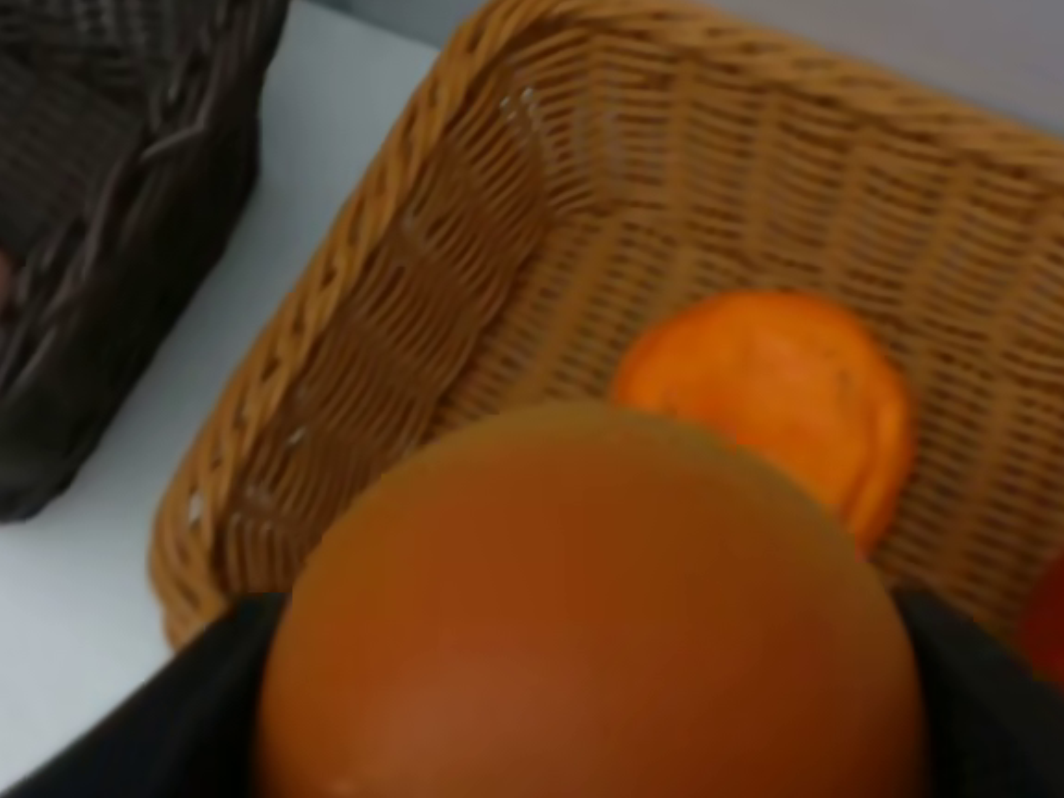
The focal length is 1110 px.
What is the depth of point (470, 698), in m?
0.082
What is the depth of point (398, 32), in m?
0.374
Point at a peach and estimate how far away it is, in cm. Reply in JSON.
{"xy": [587, 623], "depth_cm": 8.4}
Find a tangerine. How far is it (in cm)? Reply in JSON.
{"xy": [772, 393], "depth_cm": 24.9}
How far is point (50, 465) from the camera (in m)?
0.294
